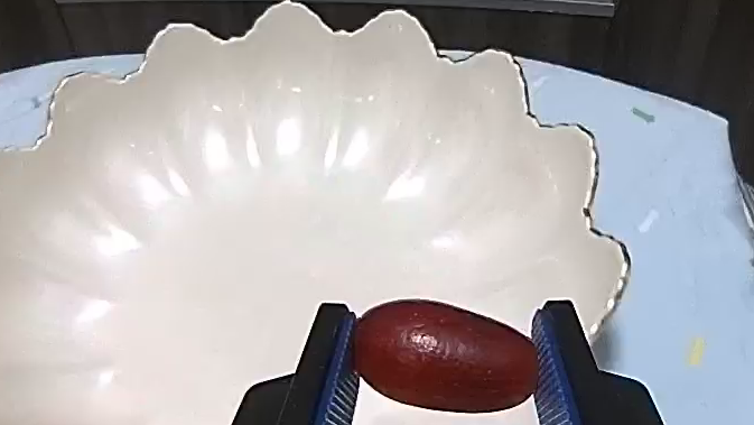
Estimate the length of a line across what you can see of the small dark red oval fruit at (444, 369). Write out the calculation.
Actual size ~ 1.8 cm
Edges: (440, 411), (452, 306)
Size in the image = sqrt((452 - 440)**2 + (411 - 306)**2) = 106 px
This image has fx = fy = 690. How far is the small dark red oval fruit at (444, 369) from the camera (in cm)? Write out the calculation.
Depth = focal length * actual size / size in the image = 690 * 1.8 / 106 = 11.7 cm
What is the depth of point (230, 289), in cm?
30.3
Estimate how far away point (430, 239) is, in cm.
32.0
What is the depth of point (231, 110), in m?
0.351
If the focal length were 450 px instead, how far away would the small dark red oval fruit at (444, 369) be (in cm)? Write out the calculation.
Depth = focal length * actual size / size in the image = 450 * 1.8 / 106 = 7.6 cm
